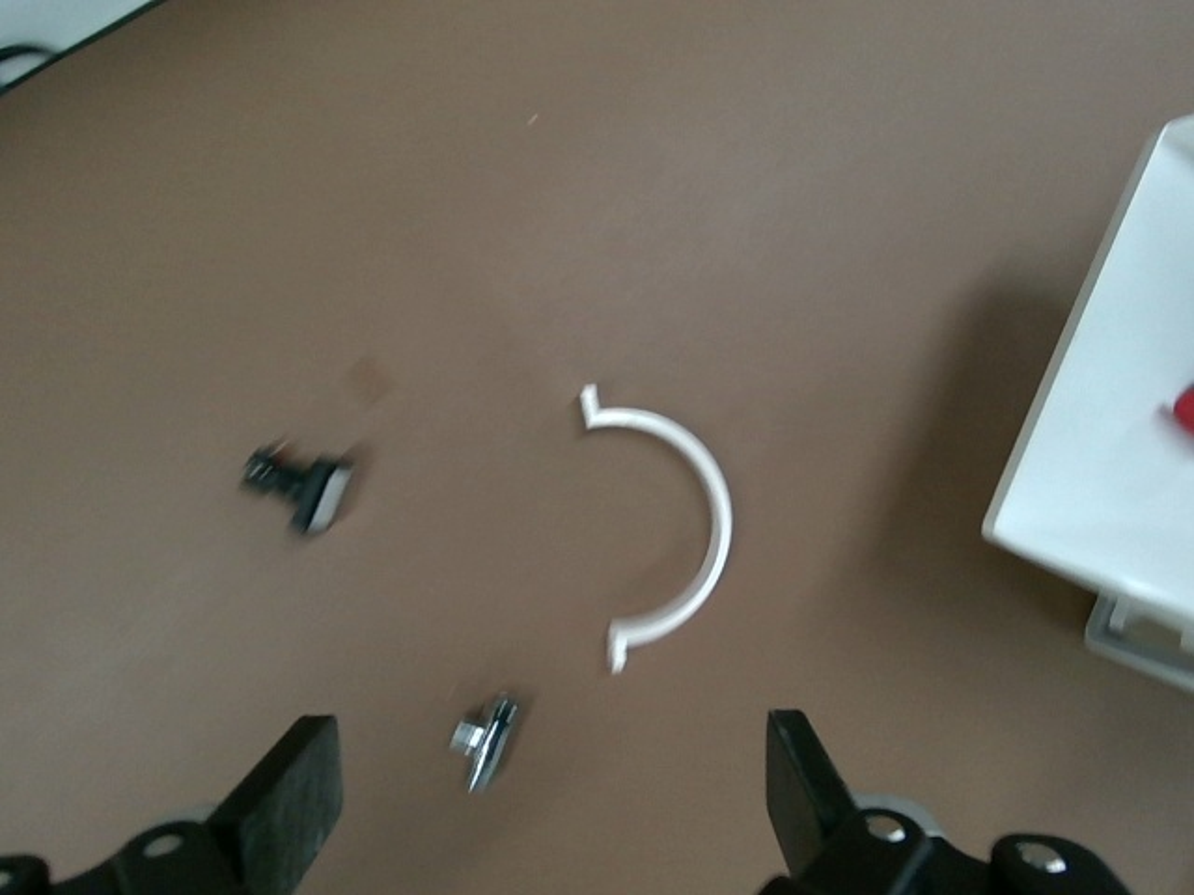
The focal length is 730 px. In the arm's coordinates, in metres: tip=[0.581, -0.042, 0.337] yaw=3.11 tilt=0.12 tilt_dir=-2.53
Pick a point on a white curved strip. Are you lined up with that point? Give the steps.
White curved strip: pixel (644, 629)
Where the gripper would land: (543, 536)
Offset right in the picture ≈ 0.068 m
Offset up in the picture ≈ -0.065 m
Picture right, in the arm's axes = (cos(yaw), sin(yaw)) = (cos(3.11), sin(3.11)) = (-1.000, 0.032)
Picture up, in the arm's axes = (-sin(yaw), cos(yaw)) = (-0.032, -1.000)
Move = offset right · picture right + offset up · picture up = 0.068 · (-1.000, 0.032) + (-0.065) · (-0.032, -1.000) = (-0.066, 0.067) m
New position = tip + move = (0.581, -0.042) + (-0.066, 0.067) = (0.515, 0.025) m
Distance to move = √((-0.066)² + 0.067²) = 0.094 m
Lined up (within 0.02 m)? 0.094 ≥ 0.02, so no
